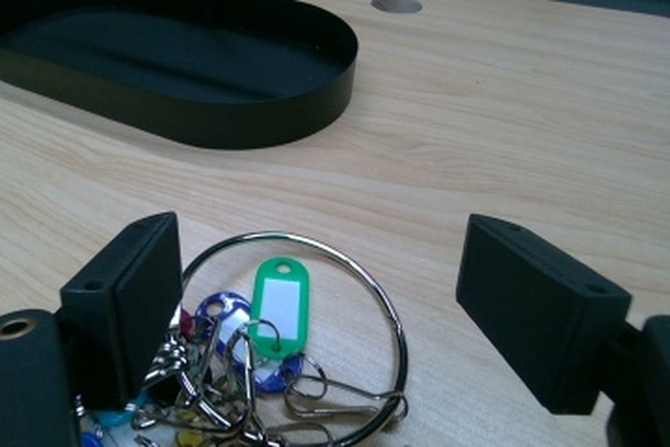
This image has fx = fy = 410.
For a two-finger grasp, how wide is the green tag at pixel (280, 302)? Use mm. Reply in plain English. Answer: About 21mm.
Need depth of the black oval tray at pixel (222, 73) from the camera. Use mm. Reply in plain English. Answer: Looks like 289mm.
